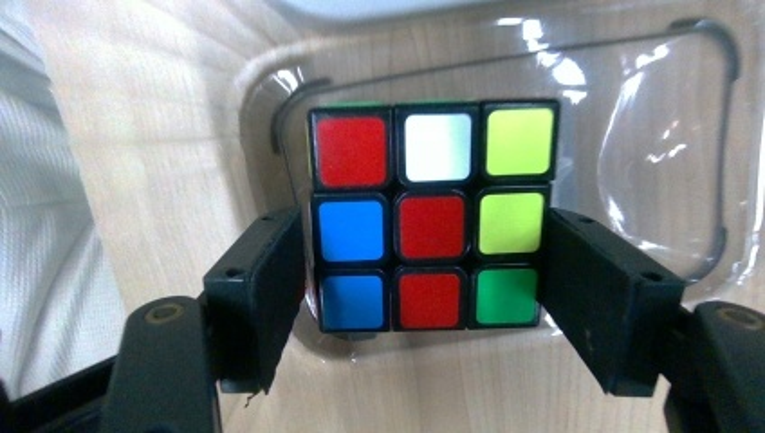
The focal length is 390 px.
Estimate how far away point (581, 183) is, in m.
0.155
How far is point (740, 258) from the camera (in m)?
0.166
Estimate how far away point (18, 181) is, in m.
0.203
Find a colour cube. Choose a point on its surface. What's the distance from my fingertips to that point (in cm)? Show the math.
Where the fingertips would meet: pixel (412, 239), depth ≈ 11.2 cm
Colour cube: pixel (433, 172), depth ≈ 8.9 cm
Forward = object depth - fingertip depth = 8.9 - 11.2 = -2.3 cm
Right of the fingertips ≈ 0.3 cm
Down from the fingertips ≈ -1.7 cm
Distance = √(forward² + right² + down²) = √((-2.3)² + 0.3² + (-1.7)²) = 2.9 cm
